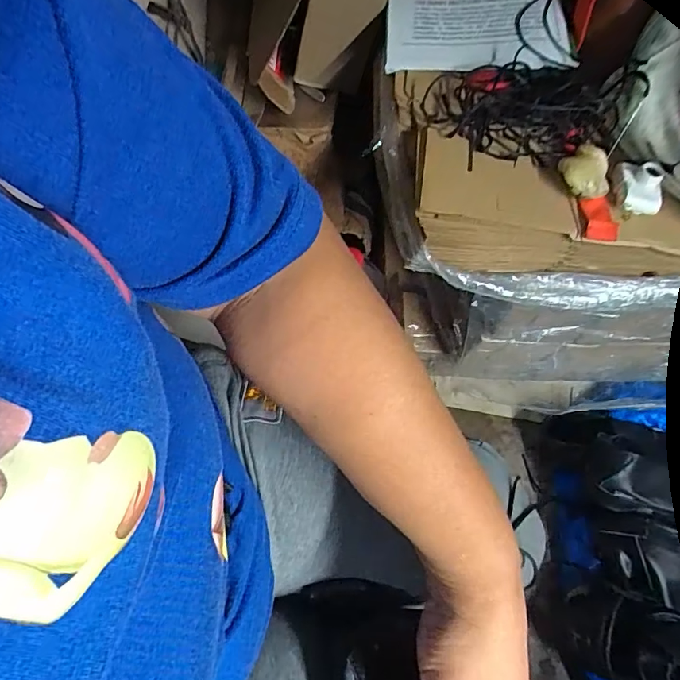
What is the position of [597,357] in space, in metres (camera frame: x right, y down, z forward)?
(0.291, 0.019, 0.520)

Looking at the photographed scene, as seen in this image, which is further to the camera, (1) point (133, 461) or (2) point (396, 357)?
(2) point (396, 357)

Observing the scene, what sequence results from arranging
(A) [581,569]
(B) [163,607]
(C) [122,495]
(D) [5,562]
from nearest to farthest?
(D) [5,562] → (C) [122,495] → (B) [163,607] → (A) [581,569]

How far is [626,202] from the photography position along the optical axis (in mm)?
357

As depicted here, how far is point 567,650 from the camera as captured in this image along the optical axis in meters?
0.613

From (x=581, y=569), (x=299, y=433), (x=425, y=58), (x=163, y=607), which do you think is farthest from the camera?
(x=581, y=569)

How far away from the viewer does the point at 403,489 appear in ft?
0.734

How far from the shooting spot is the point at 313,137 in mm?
494

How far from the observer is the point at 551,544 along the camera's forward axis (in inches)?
27.20

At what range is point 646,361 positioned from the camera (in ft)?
1.732

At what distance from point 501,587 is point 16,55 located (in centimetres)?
27.1

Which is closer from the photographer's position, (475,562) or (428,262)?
(475,562)

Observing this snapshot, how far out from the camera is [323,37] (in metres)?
0.551

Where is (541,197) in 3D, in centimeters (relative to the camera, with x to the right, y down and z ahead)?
(16.0, -11.3, 36.6)

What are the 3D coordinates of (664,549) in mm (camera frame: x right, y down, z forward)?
(388, 251, 551)

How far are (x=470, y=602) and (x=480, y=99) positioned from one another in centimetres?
36.2

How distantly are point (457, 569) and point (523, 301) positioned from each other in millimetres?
238

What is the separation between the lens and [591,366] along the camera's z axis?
0.543 m

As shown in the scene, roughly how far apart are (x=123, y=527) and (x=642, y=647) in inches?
26.02

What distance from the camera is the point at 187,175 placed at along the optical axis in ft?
0.549

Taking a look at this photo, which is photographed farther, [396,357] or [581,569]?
[581,569]

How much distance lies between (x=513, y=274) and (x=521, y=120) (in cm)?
12.4
